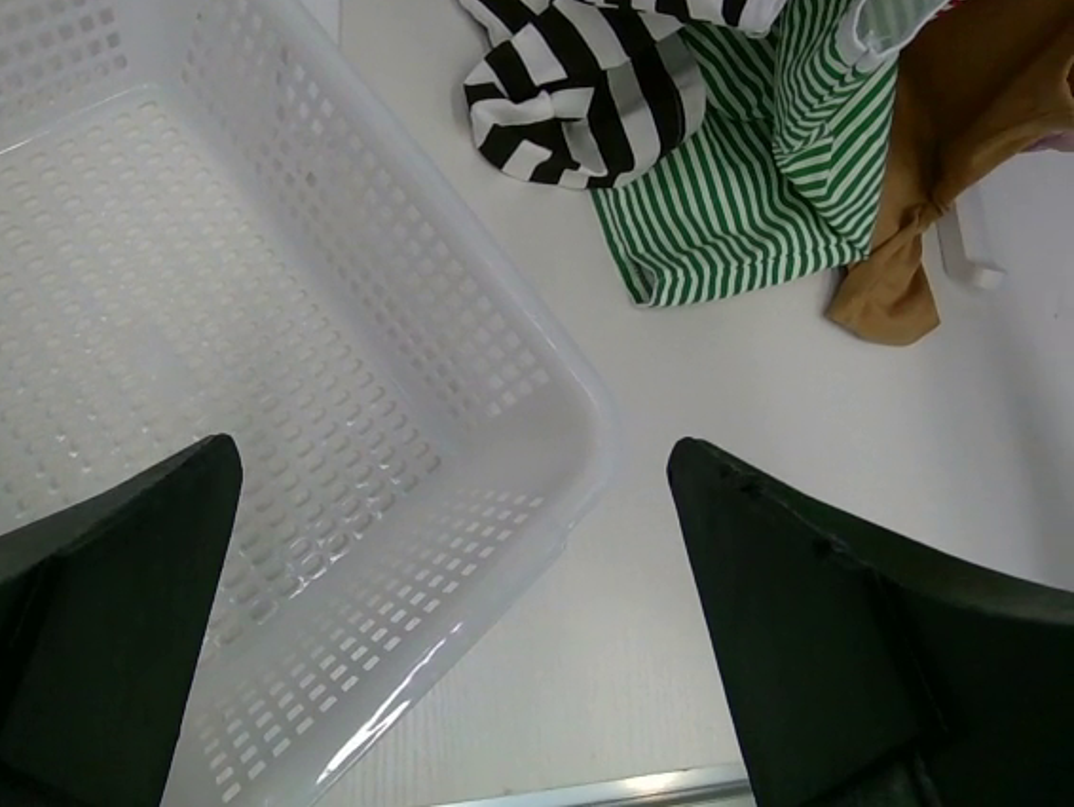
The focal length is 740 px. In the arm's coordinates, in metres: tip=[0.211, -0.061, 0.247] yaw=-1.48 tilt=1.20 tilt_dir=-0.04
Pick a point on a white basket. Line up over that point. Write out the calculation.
White basket: pixel (152, 232)
Where the gripper would land: (310, 537)
Gap right in the picture ~ -0.093 m
Gap up in the picture ~ 0.152 m
Picture right, in the arm's axes = (cos(yaw), sin(yaw)) = (cos(-1.48), sin(-1.48)) = (0.091, -0.996)
Picture up, in the arm's axes = (-sin(yaw), cos(yaw)) = (0.996, 0.091)
Move = gap right * picture right + gap up * picture up = -0.093 * (0.091, -0.996) + 0.152 * (0.996, 0.091) = (0.143, 0.106) m
Goal = tip + move = (0.211, -0.061) + (0.143, 0.106) = (0.354, 0.045) m
Distance to move = sqrt(0.143**2 + 0.106**2) = 0.178 m
Lined up already (within 0.02 m)? 0.178 >= 0.02, so no
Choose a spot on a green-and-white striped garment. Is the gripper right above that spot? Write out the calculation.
Green-and-white striped garment: pixel (763, 200)
Where the gripper would land: (310, 537)
Gap right in the picture ~ 0.265 m
Gap up in the picture ~ 0.216 m
Picture right, in the arm's axes = (cos(yaw), sin(yaw)) = (cos(-1.48), sin(-1.48)) = (0.091, -0.996)
Picture up, in the arm's axes = (-sin(yaw), cos(yaw)) = (0.996, 0.091)
Move = gap right * picture right + gap up * picture up = 0.265 * (0.091, -0.996) + 0.216 * (0.996, 0.091) = (0.239, -0.244) m
Goal = tip + move = (0.211, -0.061) + (0.239, -0.244) = (0.450, -0.305) m
Distance to move = sqrt(0.239**2 + (-0.244)**2) = 0.342 m
Lined up (within 0.02 m)? 0.342 >= 0.02, so no
